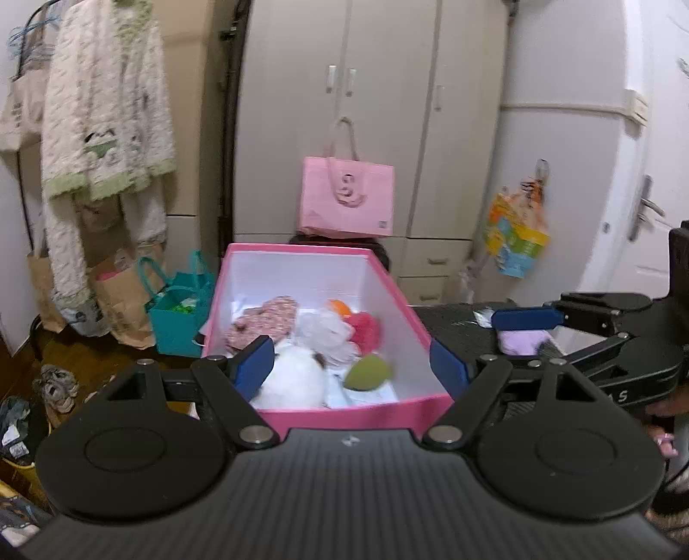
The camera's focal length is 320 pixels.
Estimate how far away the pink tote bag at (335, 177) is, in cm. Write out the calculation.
True span ≈ 31.6 cm
Endpoints: (303, 175), (394, 181)
Span in the image = √((394 − 303)² + (181 − 175)²) = 91 px
Distance from the camera = focal length × true span / span in the image = 320 × 31.6 / 91 = 111.1 cm
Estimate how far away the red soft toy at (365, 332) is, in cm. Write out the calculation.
True span ≈ 4.0 cm
Endpoints: (351, 336), (380, 328)
Span in the image = √((380 − 351)² + (336 − 328)²) = 30 px
Distance from the camera = focal length × true span / span in the image = 320 × 4.0 / 30 = 42.7 cm
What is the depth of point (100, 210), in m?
1.012
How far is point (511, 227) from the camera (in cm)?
100.4
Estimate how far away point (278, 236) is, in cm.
119.8
